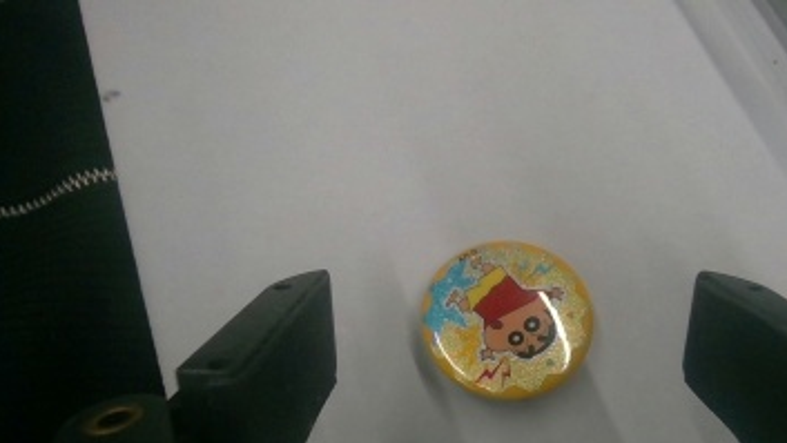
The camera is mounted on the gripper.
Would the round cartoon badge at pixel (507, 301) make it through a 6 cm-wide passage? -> yes
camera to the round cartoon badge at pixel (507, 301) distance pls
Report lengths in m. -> I'd estimate 0.12 m.
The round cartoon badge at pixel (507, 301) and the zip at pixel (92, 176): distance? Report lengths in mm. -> 128 mm
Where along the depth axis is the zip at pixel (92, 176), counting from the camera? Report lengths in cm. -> Close to 14 cm.
